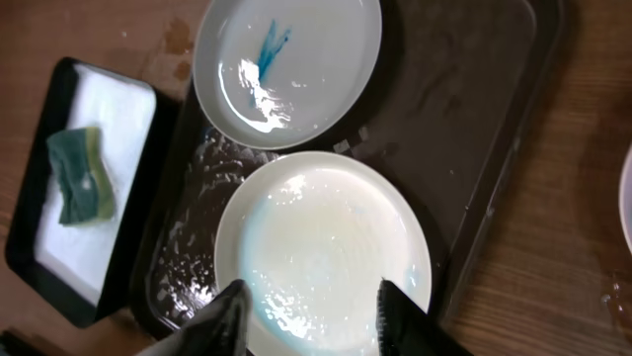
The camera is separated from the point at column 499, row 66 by 0.23 m.
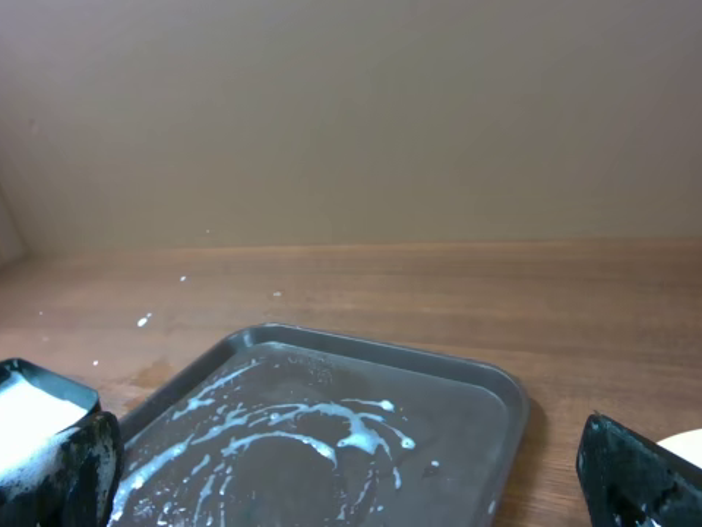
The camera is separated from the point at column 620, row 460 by 0.08 m.
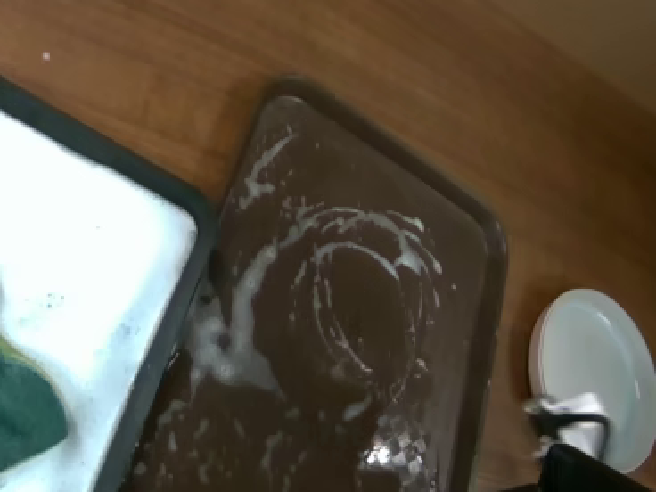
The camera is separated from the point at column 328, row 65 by 0.53 m.
